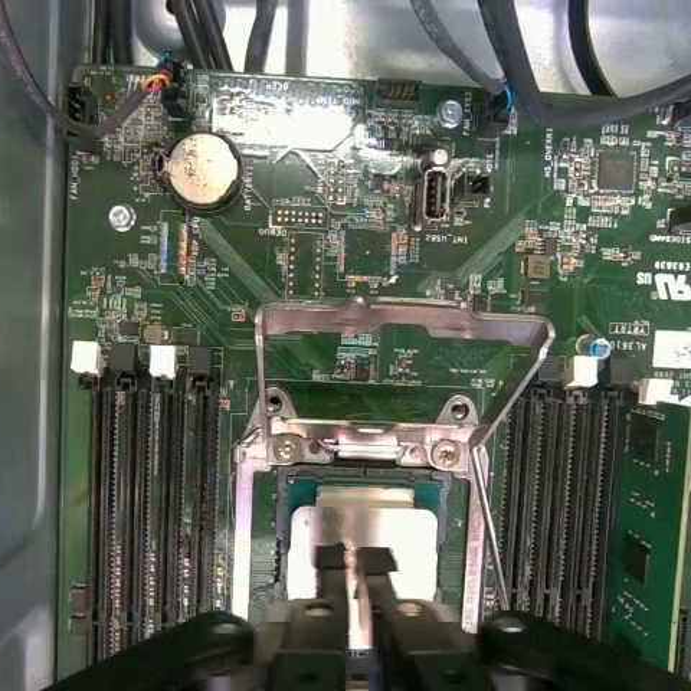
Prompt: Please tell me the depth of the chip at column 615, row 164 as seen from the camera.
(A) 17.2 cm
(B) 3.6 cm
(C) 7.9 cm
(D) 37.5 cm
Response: A

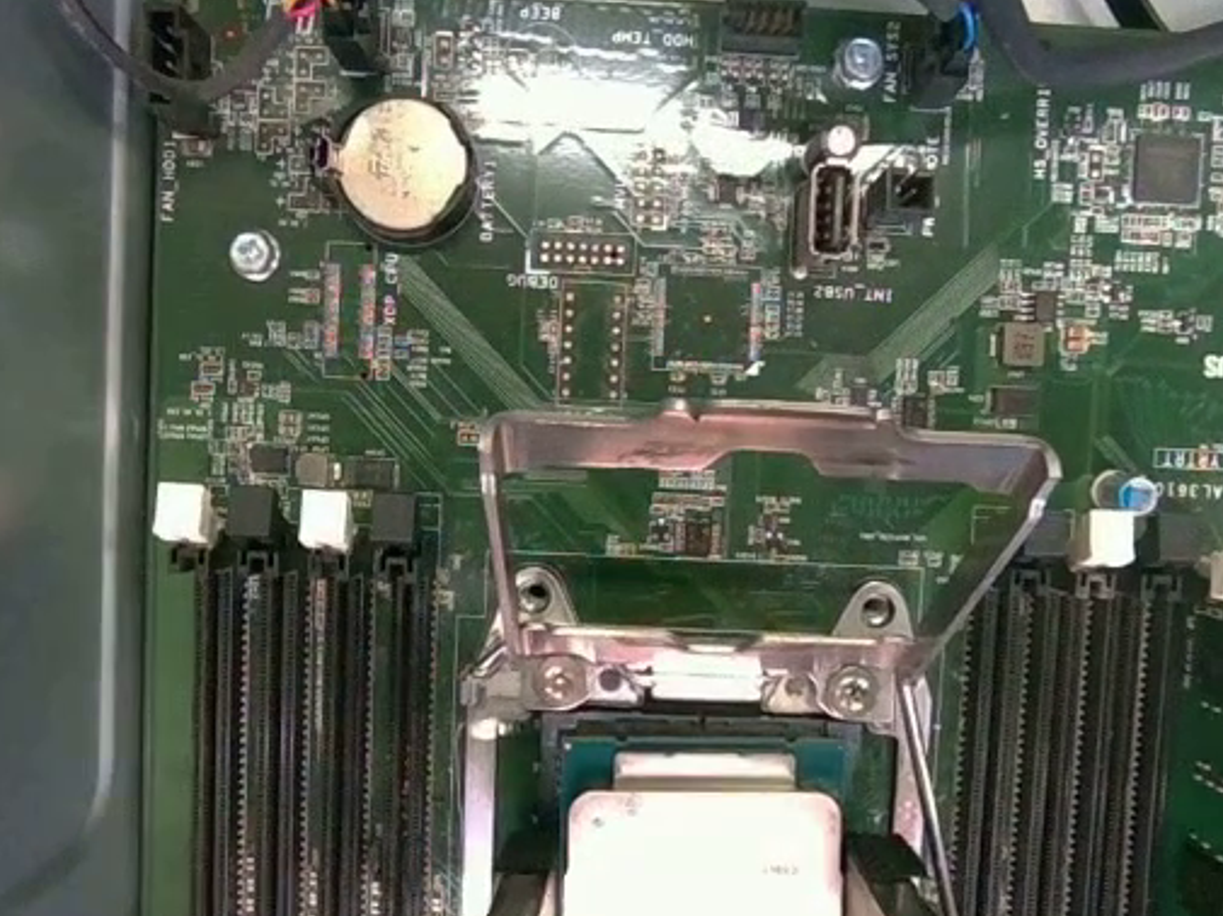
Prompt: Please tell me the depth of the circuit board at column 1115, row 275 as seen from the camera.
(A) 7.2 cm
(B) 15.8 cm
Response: B

